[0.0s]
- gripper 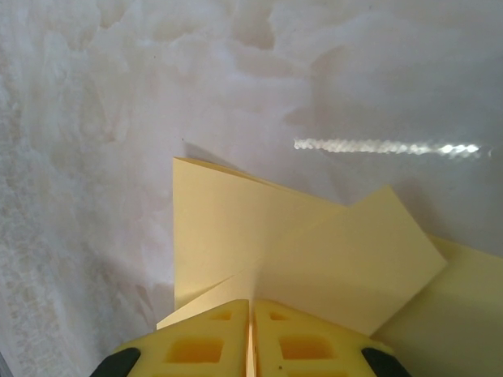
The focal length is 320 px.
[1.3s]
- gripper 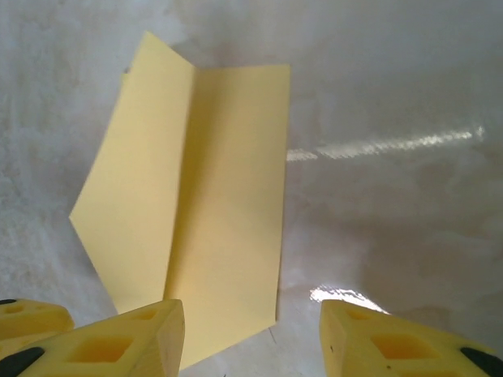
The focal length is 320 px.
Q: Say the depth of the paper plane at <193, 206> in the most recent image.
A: 14.2 cm
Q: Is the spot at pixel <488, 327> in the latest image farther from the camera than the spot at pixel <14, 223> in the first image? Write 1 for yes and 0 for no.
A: 0
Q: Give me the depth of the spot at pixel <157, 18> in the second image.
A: 13.4 cm
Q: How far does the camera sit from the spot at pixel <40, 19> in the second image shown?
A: 20.1 cm
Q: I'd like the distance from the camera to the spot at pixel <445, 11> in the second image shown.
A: 7.4 cm
